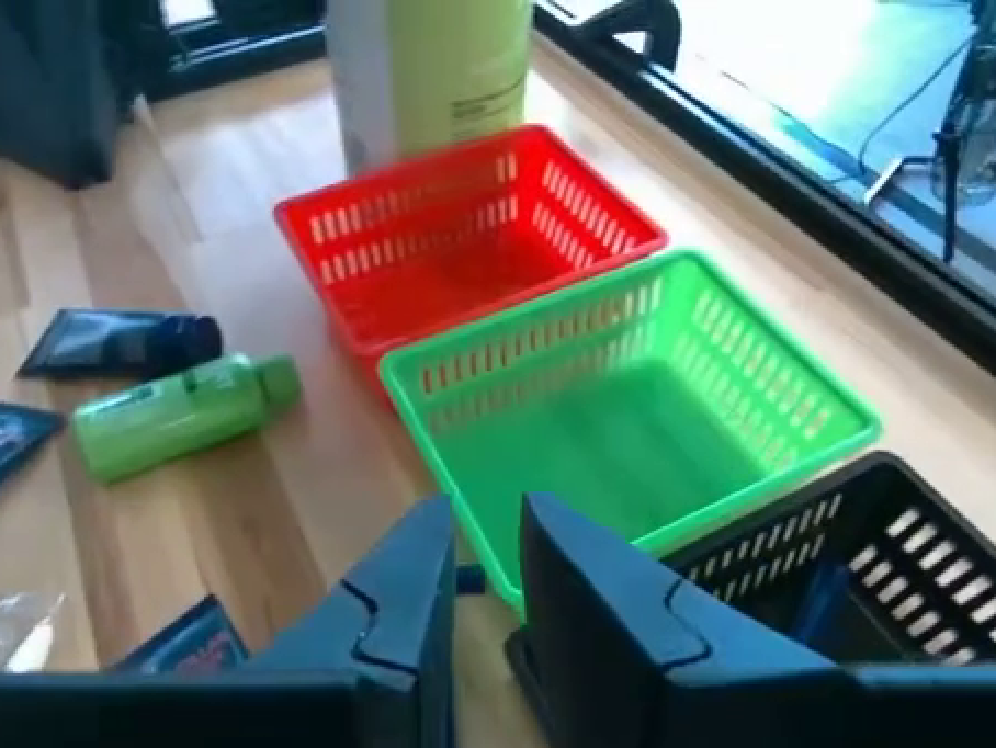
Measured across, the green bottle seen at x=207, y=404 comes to 0.03 meters.
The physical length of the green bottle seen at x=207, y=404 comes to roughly 0.09 meters.
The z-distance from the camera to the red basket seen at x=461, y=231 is 0.39 meters.
